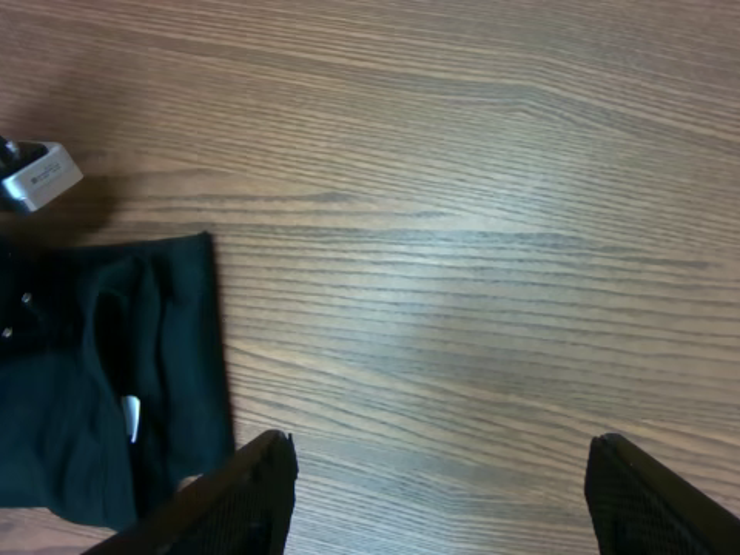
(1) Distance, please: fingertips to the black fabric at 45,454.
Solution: 40.4 centimetres.
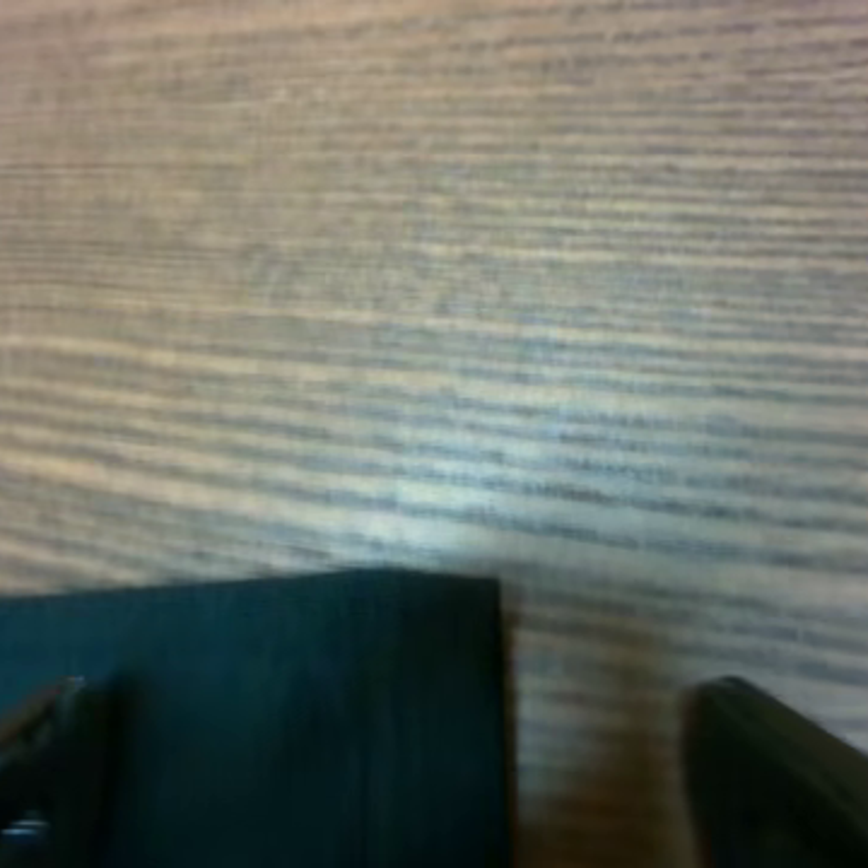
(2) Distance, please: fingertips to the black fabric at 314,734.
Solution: 1.4 centimetres.
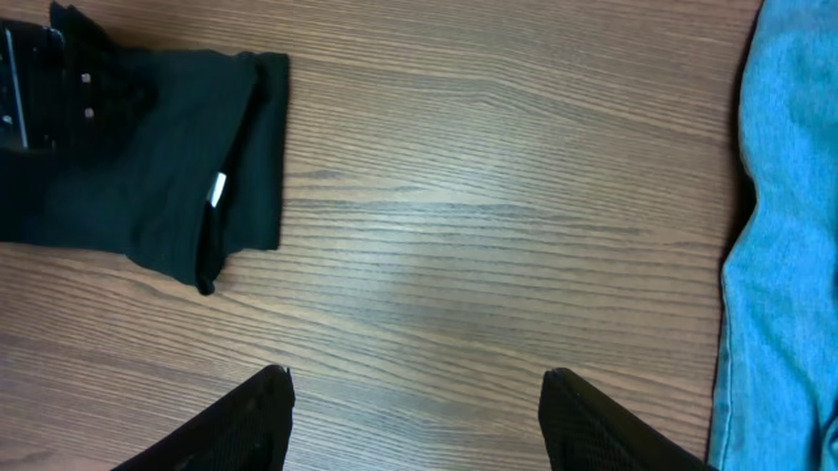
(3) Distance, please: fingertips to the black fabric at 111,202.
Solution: 37.0 centimetres.
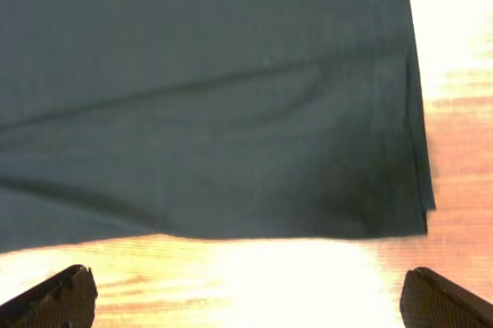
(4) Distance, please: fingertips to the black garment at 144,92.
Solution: 23.9 centimetres.
